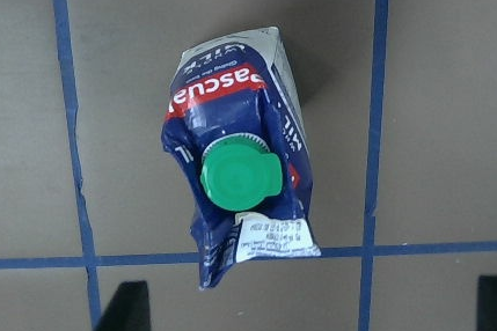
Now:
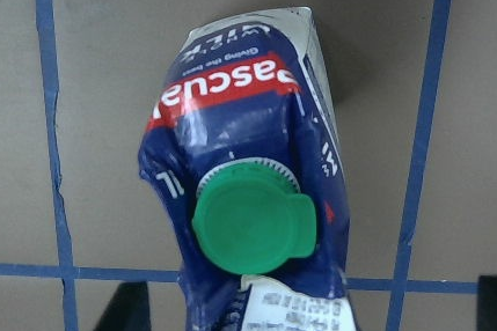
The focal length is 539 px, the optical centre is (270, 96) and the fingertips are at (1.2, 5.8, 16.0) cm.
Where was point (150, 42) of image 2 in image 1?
[150, 63]
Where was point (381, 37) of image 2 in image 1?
[335, 47]
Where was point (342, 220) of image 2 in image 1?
[306, 182]
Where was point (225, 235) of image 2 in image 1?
[222, 185]
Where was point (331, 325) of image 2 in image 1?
[295, 237]
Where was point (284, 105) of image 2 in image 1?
[256, 97]
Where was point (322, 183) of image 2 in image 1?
[287, 150]
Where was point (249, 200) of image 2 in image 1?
[237, 160]
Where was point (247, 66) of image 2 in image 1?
[230, 73]
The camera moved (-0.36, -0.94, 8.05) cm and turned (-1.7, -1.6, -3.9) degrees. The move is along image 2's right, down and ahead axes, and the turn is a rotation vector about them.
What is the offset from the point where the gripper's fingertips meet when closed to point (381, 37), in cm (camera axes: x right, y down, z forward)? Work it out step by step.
In image 1: (335, 47)
Lens distortion: small
Corrected for the turn = (335, 47) rotated by (1.7, 1.6, 3.9) degrees = (354, 36)
Shift in x = 354 - 381 = -27 px
Pixels from centre = 354 - 270 = 84 px
Depth = (focal length * move right - pixels from centre * move ahead) / shift = (539 * (-0.36) - 84 * 8.05) / (-27) = (-194.04 - 676.2) / (-27) = -870.24 / (-27) = 32.2 cm
Right of the camera = (x - centre x) * depth / focal length = (381 - 270) * 32.2 / 539 = 6.6 cm
Down from the camera = (y - centre y) * depth / focal length = (37 - 96) * 32.2 / 539 = -3.5 cm
From the fingertips = (right, down, depth) - fingertips = (6.6, -3.5, 32.2) - (1.2, 5.8, 16.0) = (5.4, -9.3, 16.2) cm
Would closing now pinch that exact spot? no
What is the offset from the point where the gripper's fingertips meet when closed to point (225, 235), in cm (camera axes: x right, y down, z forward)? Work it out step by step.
In image 1: (222, 185)
Lens distortion: small
Corrected for the turn = (222, 185) rotated by (1.7, 1.6, 3.9) degrees = (232, 166)
Shift in y = 166 - 235 = -69 px
Pixels from centre = 166 - 96 = 70 px
Depth = (focal length * move down - pixels from centre * move ahead) / shift = (539 * (-0.94) - 70 * 8.05) / (-69) = (-506.66 - 563.5) / (-69) = -1070.16 / (-69) = 15.5 cm
Right of the camera = (x - centre x) * depth / focal length = (225 - 270) * 15.5 / 539 = -1.3 cm
Down from the camera = (y - centre y) * depth / focal length = (235 - 96) * 15.5 / 539 = 4.0 cm
From the fingertips = (right, down, depth) - fingertips = (-1.3, 4.0, 15.5) - (1.2, 5.8, 16.0) = (-2.5, -1.8, -0.5) cm
Would closing now pinch that exact spot? no
